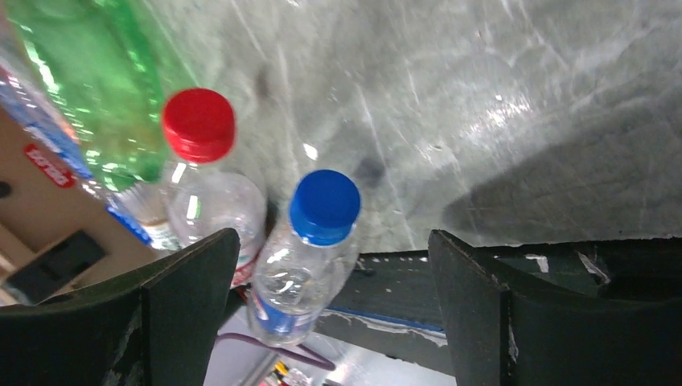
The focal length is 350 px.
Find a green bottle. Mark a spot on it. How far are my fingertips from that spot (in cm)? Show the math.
Where the fingertips would meet: at (333, 235), depth ~ 14.9 cm
Green bottle: at (103, 59), depth ~ 18.8 cm
Ahead = object depth - fingertip depth = 18.8 - 14.9 = 3.9 cm
Right of the fingertips ~ -12.7 cm
Down from the fingertips ~ -9.0 cm
Straight-line distance = sqrt(ahead**2 + right**2 + down**2) = sqrt(3.9**2 + (-12.7)**2 + (-9.0)**2) = 16.0 cm
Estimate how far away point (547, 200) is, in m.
0.116
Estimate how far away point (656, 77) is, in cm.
7.8
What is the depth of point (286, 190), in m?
0.232
